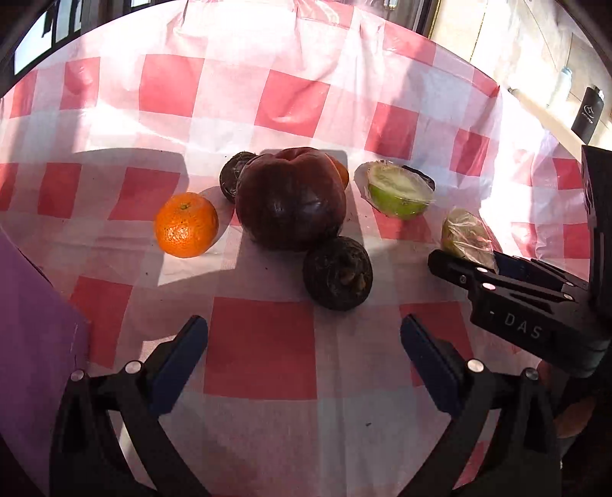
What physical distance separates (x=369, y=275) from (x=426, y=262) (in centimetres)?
7.5

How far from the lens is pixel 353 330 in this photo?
0.414ft

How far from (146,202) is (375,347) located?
196 mm

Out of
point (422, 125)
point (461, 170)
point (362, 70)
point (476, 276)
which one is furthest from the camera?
point (461, 170)

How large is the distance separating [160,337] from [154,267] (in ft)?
0.154

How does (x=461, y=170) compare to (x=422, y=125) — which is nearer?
(x=422, y=125)

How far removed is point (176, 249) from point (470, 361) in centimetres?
15.1

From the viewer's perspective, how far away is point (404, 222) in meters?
0.192

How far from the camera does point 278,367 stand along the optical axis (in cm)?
10.8

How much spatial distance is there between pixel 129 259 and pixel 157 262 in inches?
0.95

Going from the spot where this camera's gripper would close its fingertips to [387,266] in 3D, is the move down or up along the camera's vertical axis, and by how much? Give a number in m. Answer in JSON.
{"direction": "up", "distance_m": 0.024}

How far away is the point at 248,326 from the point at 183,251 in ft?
0.186

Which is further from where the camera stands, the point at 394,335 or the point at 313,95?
the point at 313,95

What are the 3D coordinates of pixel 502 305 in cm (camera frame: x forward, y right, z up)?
(7.6, 8.9, -2.4)

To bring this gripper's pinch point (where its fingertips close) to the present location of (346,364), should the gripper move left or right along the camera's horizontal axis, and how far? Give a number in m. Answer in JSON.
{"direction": "right", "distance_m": 0.023}

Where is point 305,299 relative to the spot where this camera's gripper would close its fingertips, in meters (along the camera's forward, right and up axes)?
(0.004, 0.001, 0.008)

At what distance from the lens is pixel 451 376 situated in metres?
0.060

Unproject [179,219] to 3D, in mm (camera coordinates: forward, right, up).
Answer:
(118, -70, 18)

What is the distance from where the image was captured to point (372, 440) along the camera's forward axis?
0.288 feet

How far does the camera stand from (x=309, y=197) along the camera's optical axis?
0.115 metres

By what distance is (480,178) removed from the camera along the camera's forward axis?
0.228 m

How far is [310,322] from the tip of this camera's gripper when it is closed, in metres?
0.007

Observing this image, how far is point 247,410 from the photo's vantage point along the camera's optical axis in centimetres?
9.2

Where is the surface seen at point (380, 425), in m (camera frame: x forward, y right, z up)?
(0.094, 0.039, -0.090)

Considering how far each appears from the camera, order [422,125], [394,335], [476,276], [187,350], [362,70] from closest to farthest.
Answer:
1. [187,350]
2. [476,276]
3. [394,335]
4. [362,70]
5. [422,125]

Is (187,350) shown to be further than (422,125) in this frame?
No

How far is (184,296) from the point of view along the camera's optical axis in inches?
4.82
